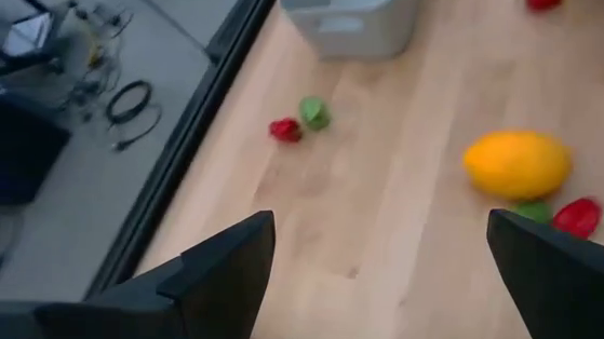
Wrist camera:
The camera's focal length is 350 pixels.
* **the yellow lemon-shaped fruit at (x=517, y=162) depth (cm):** 25.9
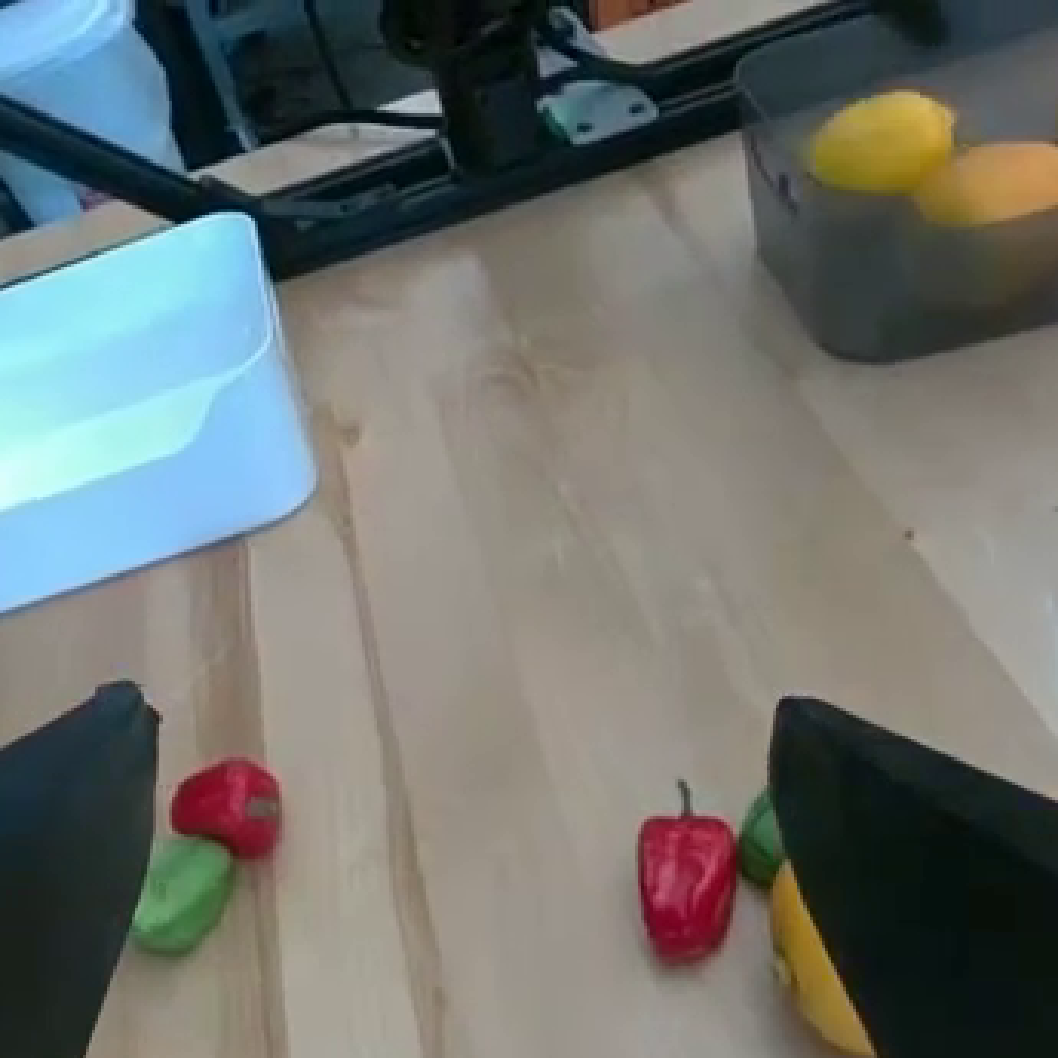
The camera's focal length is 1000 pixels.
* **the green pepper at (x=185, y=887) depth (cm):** 30.3
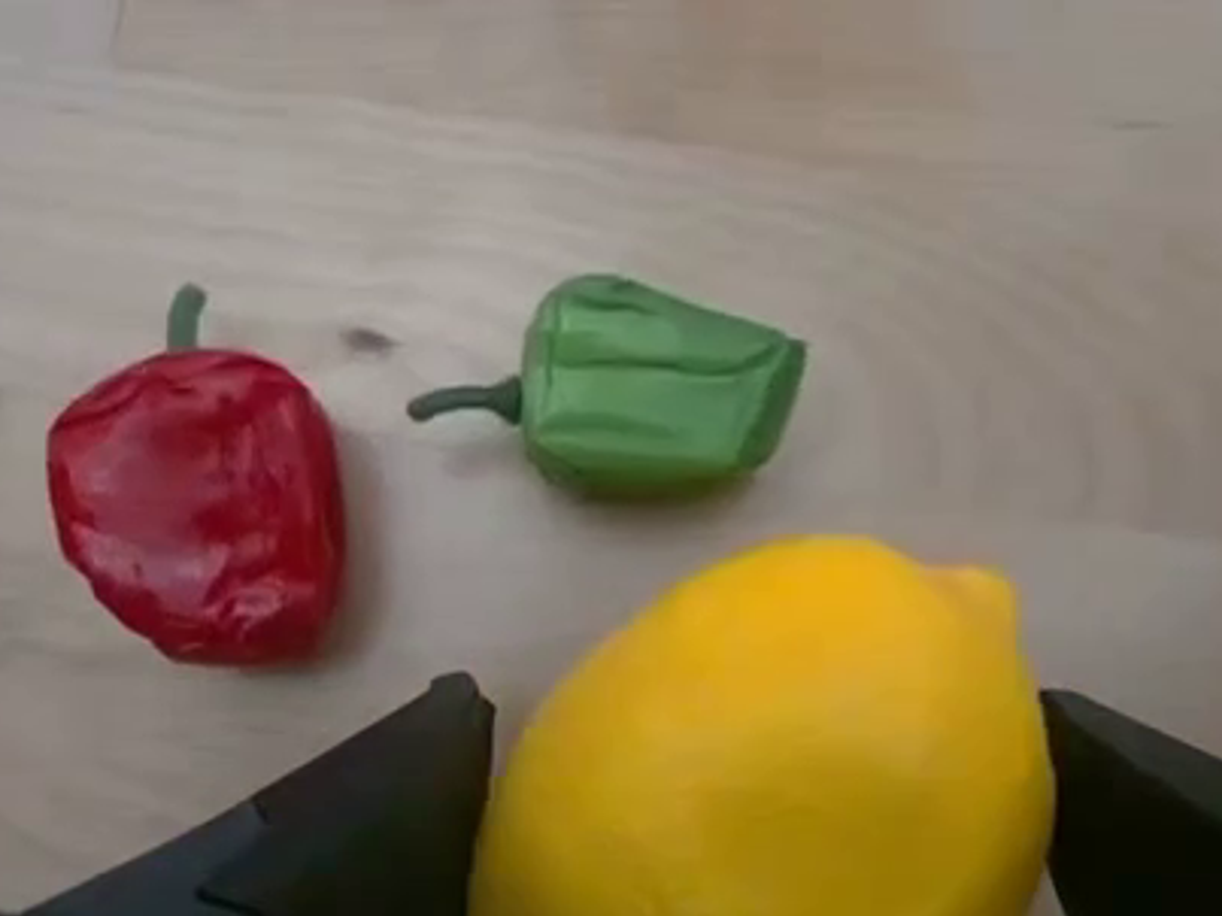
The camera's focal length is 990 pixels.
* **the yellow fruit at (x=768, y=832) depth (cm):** 7.5
